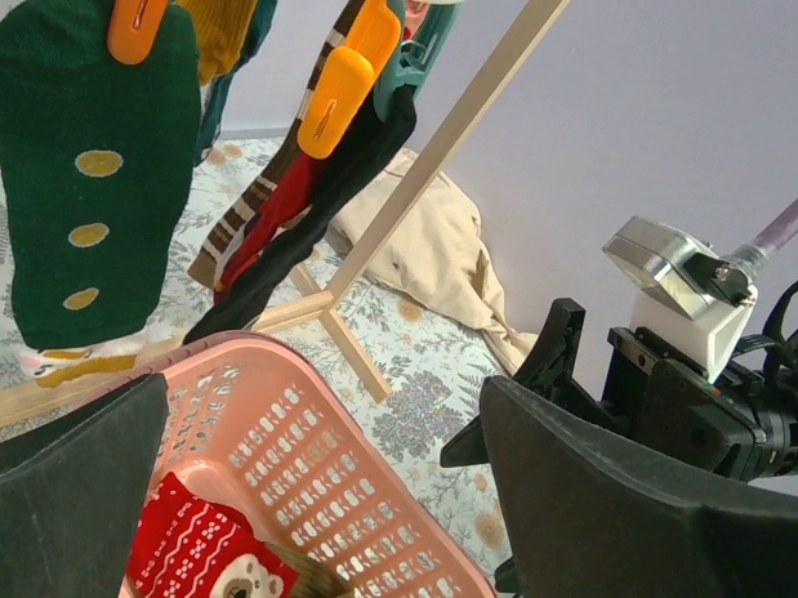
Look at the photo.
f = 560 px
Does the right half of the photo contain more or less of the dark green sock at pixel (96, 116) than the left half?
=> less
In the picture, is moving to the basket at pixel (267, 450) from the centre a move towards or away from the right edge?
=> away from
